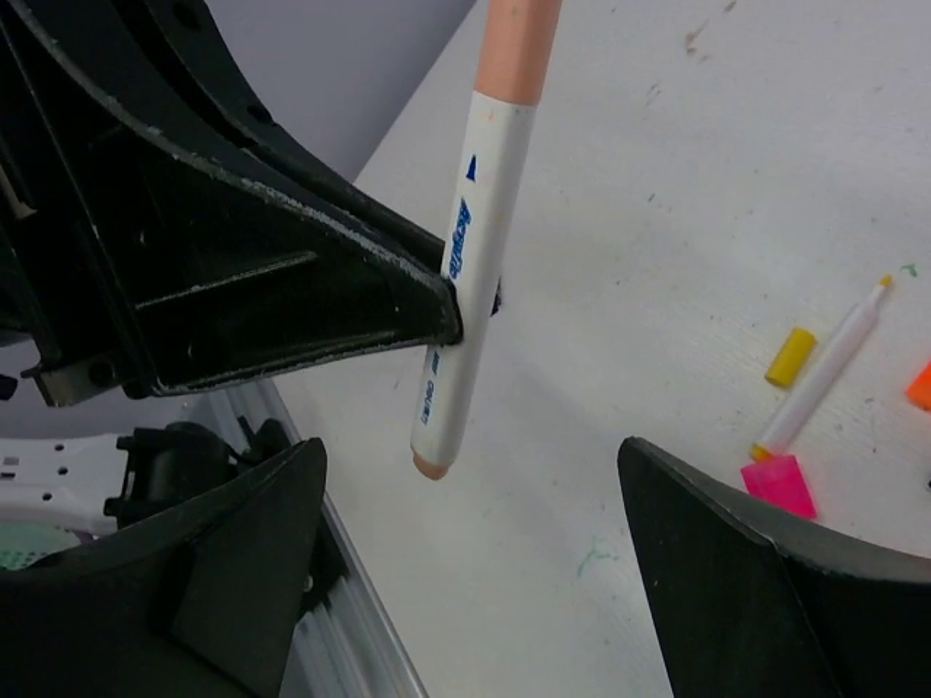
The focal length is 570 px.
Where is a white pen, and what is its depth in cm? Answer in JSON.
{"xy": [521, 25], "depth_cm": 9.7}
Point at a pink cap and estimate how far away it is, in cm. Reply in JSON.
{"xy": [774, 480], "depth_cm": 27.5}
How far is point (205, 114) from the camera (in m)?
0.14
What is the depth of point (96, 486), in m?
0.39
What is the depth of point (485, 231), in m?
0.11
